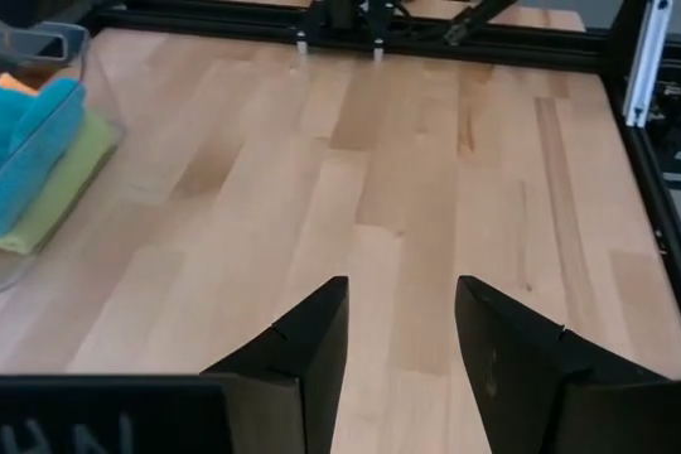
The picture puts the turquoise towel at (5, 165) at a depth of 12.5 inches.
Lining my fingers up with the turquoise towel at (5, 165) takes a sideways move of 11.5 inches left.
